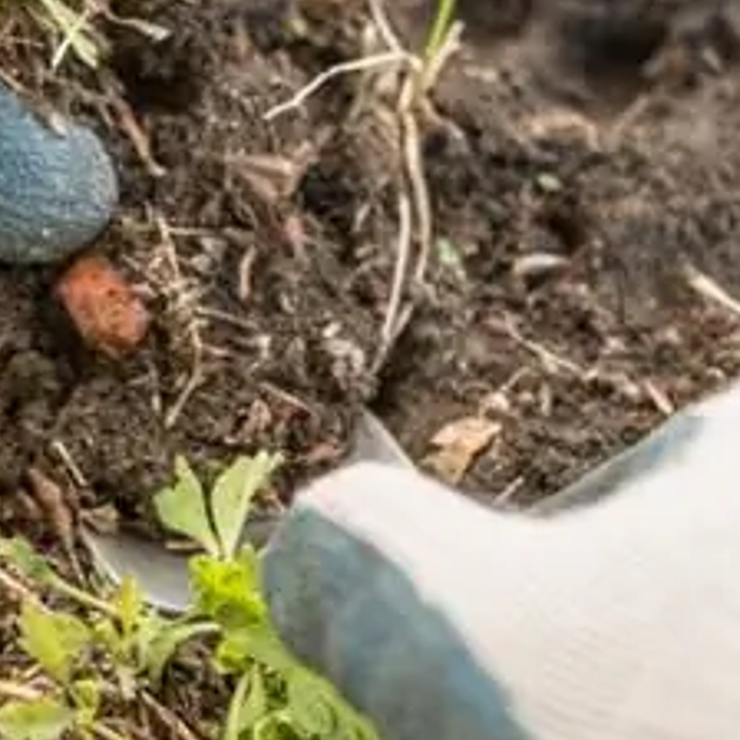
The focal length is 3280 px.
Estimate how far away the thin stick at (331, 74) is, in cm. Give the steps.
Endpoints: (262, 115), (407, 51)
True size ≈ 2.4 cm
Size in the image = √((407 − 262)² + (115 − 51)²) = 158 px
Distance = focal length × true size ÷ size in the image = 3280 × 2.4 ÷ 158 = 49.8 cm
